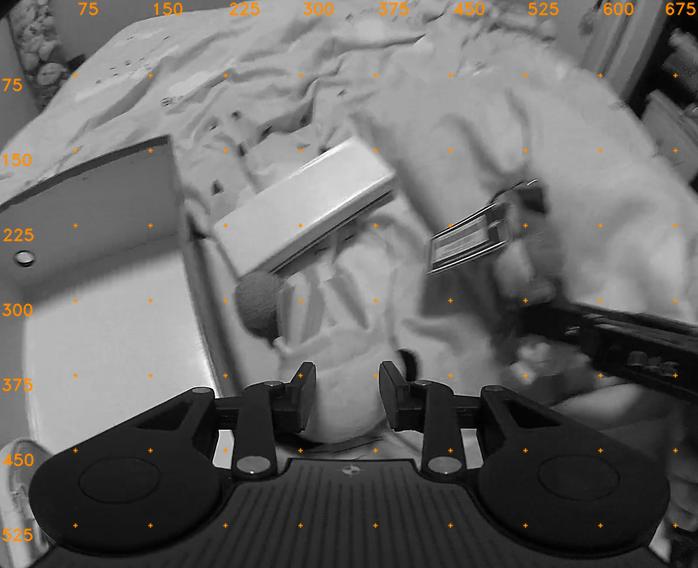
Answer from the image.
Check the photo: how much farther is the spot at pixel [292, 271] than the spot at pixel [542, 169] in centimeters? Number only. 7.3
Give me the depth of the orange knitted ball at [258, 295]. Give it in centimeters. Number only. 22.3
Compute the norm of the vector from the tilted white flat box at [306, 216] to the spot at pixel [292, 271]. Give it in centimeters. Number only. 4.8
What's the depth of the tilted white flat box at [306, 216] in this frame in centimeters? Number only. 25.4
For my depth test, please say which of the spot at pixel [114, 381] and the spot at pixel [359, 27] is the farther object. spot at pixel [359, 27]
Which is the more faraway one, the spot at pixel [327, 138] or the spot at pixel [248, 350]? spot at pixel [327, 138]
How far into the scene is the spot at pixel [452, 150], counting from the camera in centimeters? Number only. 24.1
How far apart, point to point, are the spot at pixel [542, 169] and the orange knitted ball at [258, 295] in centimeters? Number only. 23.0
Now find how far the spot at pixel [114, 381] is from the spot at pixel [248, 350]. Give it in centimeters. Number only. 12.4
